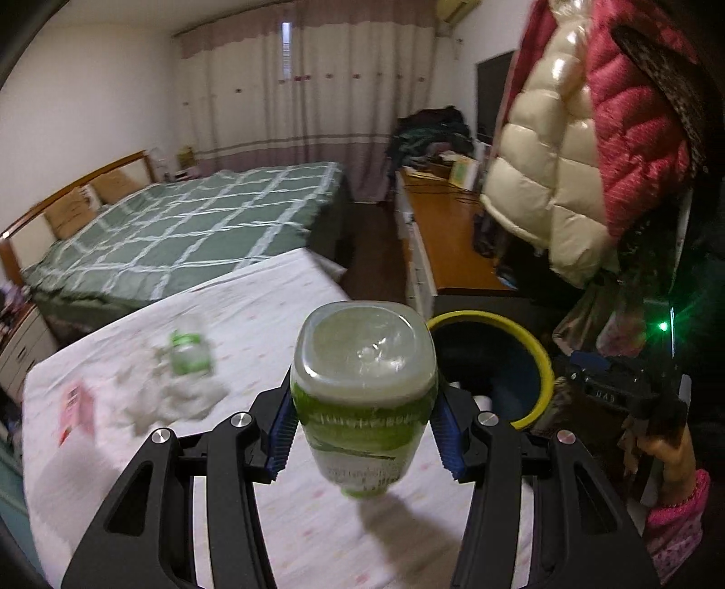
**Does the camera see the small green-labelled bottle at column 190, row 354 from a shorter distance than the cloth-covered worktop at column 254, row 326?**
yep

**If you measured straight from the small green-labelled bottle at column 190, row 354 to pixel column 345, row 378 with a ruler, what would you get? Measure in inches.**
11.1 inches

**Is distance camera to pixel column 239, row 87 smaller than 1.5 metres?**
nope

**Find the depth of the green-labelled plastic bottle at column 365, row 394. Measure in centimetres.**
7.7 centimetres

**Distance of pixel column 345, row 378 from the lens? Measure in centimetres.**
8.1 centimetres

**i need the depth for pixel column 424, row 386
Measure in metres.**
0.082 metres

